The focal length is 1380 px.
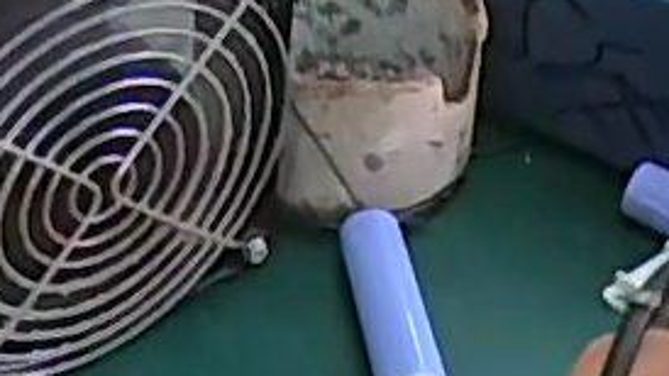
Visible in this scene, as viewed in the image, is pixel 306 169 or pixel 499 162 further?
pixel 499 162

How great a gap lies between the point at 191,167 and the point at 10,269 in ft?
0.17

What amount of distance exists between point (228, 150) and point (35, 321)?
0.211 ft

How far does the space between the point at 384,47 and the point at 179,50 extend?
14.9cm

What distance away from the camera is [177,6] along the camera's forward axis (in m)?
0.31

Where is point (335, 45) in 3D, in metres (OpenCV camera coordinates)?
(0.000, -0.048, 0.463)

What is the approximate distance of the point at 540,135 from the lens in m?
0.45

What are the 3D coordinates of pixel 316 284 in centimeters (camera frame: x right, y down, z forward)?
(-0.5, 2.7, 39.5)

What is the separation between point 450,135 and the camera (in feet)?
1.33

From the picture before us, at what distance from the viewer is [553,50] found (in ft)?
1.42

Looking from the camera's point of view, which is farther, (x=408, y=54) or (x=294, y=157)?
(x=408, y=54)

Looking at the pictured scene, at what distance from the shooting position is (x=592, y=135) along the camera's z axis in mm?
439

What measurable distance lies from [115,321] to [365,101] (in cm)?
9.1

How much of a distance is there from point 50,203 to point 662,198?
0.631 ft

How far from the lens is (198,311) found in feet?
1.25

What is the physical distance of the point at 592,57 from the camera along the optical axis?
1.393 feet

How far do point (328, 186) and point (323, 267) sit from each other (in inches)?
0.91

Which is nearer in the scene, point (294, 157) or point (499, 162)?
point (294, 157)

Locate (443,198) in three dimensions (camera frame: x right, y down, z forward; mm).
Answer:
(33, 3, 425)

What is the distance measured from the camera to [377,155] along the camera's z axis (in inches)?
15.56

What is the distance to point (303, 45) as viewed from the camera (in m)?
0.46
